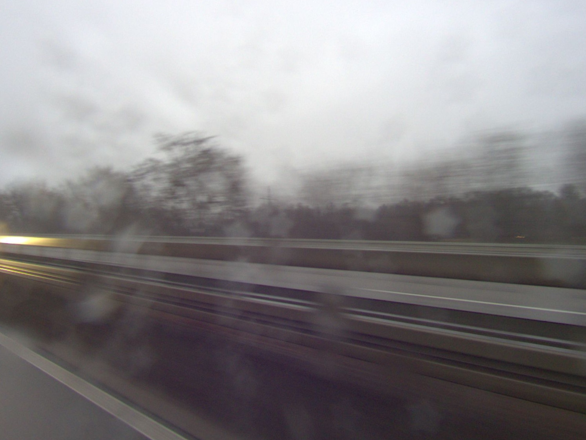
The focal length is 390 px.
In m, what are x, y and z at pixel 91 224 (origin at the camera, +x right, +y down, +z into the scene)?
(-22.37, 0.50, 41.79)

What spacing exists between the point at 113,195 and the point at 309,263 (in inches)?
1592

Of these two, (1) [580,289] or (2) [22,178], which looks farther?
(2) [22,178]

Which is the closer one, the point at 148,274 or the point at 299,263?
the point at 299,263

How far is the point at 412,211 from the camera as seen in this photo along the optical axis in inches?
871

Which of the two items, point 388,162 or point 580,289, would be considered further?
point 388,162

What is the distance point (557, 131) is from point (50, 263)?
67.4ft

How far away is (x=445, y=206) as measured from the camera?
19.7 m

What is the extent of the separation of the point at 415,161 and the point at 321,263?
18.4m

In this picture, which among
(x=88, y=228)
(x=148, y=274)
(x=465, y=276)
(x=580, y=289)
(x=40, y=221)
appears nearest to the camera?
(x=580, y=289)

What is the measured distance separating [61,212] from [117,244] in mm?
13528

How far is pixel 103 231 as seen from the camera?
4127 centimetres

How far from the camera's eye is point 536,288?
247cm

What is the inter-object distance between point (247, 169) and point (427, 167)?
14.0m

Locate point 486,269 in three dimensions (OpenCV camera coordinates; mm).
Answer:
(1271, 315, 2690)

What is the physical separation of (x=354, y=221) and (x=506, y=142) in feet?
26.7

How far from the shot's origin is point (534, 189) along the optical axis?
17.9m

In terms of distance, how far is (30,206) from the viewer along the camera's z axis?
184ft

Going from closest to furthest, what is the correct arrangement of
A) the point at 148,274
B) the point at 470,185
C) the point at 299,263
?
the point at 299,263 → the point at 148,274 → the point at 470,185

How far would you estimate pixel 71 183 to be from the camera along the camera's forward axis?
48.6 meters

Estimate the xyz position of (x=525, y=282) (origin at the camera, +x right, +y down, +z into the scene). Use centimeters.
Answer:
(143, 38, 254)

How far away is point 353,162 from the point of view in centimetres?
2317

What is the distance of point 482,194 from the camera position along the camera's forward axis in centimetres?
1890
